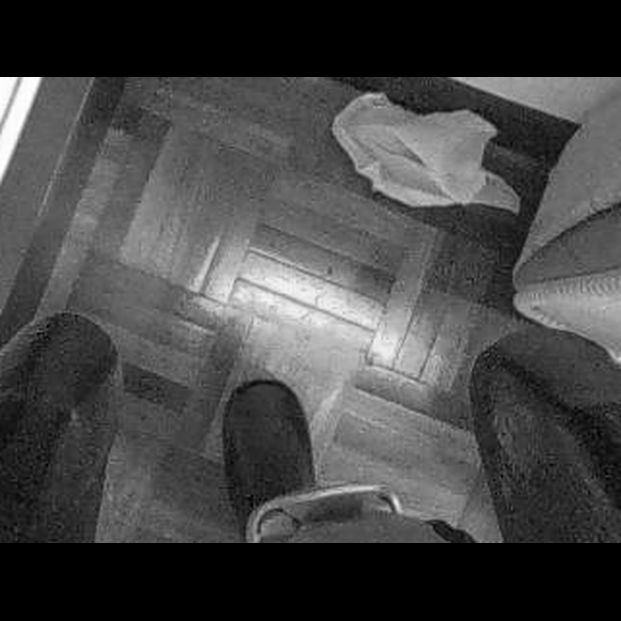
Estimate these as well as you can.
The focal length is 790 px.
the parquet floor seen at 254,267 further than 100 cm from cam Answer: nope
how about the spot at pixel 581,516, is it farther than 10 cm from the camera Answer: nope
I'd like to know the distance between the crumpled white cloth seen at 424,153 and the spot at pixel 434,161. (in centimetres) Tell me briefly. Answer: Roughly 1.1 cm.
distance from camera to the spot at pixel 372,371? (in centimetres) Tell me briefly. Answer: About 68.2 cm.
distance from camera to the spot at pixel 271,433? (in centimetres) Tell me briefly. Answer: Approximately 63.3 cm.
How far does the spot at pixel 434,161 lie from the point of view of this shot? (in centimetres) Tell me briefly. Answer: That's 67.7 cm.
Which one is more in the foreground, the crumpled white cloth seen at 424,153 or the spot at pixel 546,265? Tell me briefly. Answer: The spot at pixel 546,265 is nearer.
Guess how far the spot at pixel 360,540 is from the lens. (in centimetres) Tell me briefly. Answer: Roughly 26.7 cm from the viewpoint.
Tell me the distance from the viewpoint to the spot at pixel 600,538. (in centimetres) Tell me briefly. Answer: Its depth is about 7.1 cm.
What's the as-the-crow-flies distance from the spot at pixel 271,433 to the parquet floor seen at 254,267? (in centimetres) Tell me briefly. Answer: About 14.4 cm apart.
